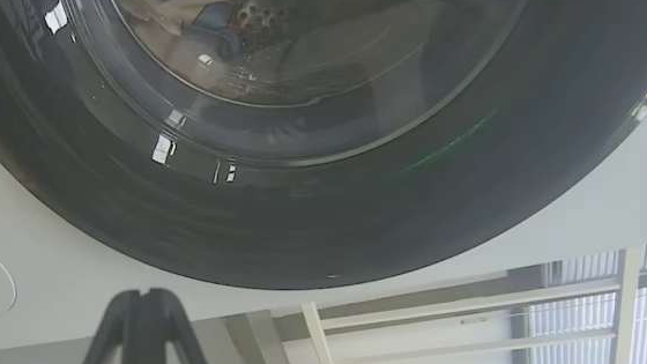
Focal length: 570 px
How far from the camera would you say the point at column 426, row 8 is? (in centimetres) 39.5 centimetres
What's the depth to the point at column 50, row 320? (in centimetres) 51.1 centimetres
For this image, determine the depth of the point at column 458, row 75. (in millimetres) 406 millimetres
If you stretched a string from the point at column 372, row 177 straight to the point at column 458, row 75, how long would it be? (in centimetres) 8.4 centimetres
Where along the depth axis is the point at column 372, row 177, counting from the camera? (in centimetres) 40.8 centimetres
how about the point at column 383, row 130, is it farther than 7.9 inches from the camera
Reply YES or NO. YES
